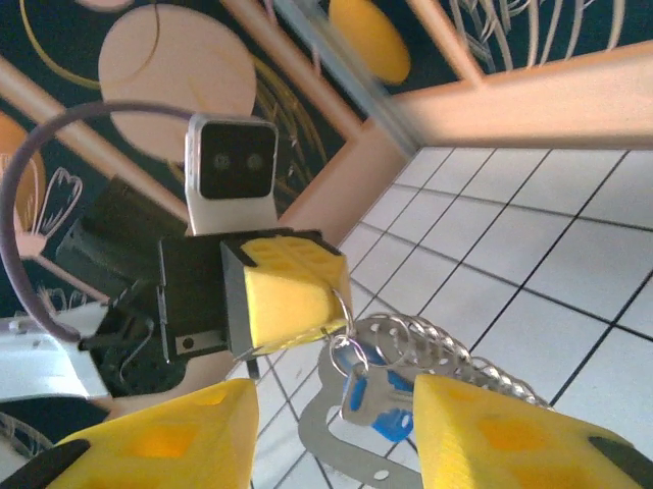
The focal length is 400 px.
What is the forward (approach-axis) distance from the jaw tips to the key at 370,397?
~4.7 cm
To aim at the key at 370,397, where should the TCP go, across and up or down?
1.5 cm to the right / 5.0 cm down
